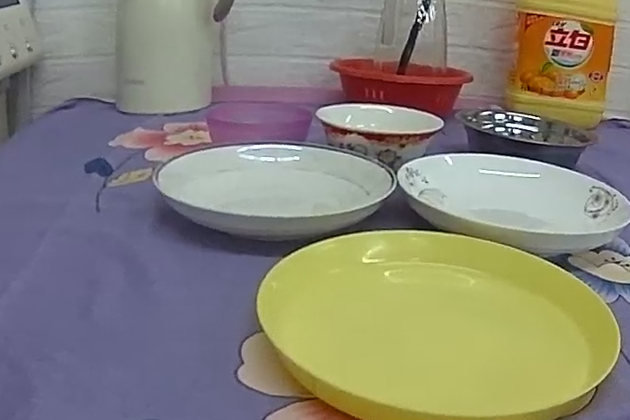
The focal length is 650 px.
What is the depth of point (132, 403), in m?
0.263
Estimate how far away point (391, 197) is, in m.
0.523
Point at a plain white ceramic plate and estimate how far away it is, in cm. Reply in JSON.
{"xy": [535, 207], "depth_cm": 51.4}
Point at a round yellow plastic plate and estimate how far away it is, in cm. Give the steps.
Pixel: (415, 332)
Edges: (257, 310), (616, 358)
Span in pixels = sqrt((616 - 257)**2 + (358 - 310)**2) = 362 px
True span ~ 17.5 cm
Depth = focal length * true span / span in pixels = 650 * 17.5 / 362 = 31.4 cm
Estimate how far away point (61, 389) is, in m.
0.264
